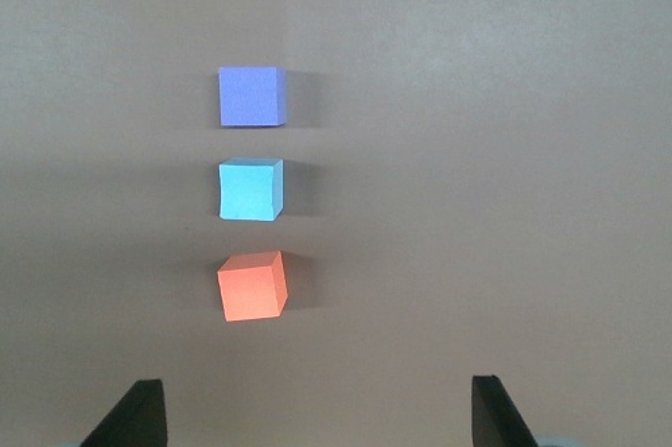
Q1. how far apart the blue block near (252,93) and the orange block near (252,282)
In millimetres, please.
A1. Approximately 207 mm.

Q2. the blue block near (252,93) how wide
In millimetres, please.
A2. I'd put it at 66 mm.

